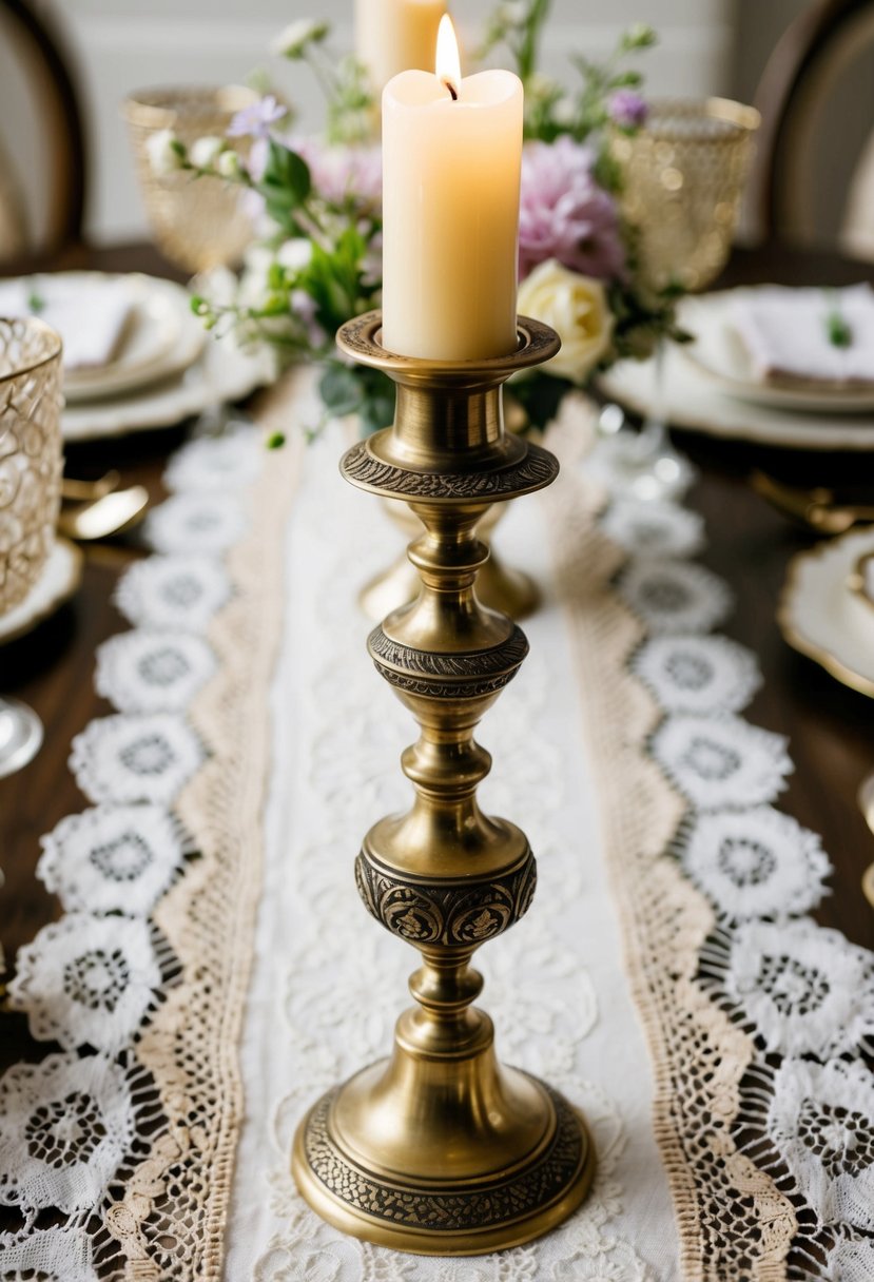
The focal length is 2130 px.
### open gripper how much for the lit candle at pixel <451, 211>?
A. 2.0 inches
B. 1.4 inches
B

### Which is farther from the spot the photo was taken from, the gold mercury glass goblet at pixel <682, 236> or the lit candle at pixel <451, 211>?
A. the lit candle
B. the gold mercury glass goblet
B

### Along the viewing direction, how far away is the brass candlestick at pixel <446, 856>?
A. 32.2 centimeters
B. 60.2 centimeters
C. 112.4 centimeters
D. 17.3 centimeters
B

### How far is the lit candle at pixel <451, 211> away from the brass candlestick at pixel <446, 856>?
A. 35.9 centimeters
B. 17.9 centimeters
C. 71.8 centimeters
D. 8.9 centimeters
B

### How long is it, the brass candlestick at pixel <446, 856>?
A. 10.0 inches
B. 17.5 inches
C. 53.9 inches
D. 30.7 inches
A

